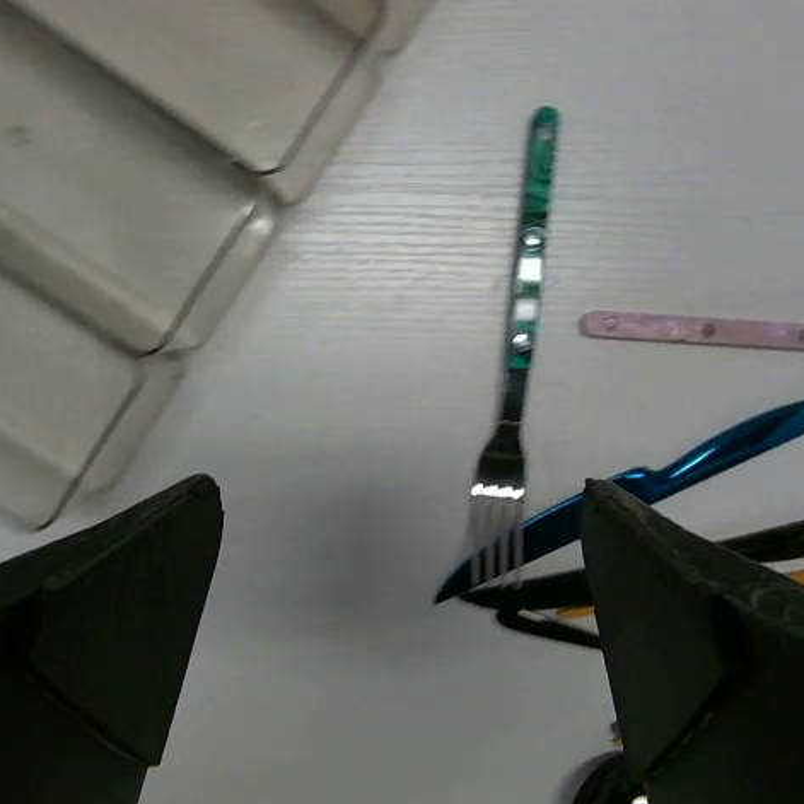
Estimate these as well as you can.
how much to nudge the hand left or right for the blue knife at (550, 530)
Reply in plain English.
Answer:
Measured sideways from the fingers, the position of the blue knife at (550, 530) is 66 millimeters right.
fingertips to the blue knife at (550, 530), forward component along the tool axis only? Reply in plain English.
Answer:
The approach depth from the fingertips to the blue knife at (550, 530) is about 80 millimeters.
